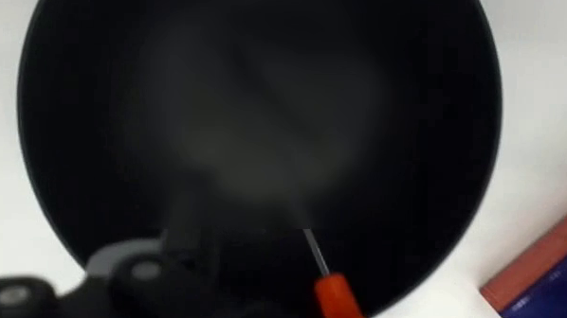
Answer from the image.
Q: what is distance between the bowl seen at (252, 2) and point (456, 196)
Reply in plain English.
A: About 5.0 inches, straight-line.
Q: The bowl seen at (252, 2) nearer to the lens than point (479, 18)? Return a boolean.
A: false
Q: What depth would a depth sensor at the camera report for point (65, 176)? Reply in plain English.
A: Estimated at 11.0 inches.
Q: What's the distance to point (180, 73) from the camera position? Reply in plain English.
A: Its depth is about 12.5 inches.
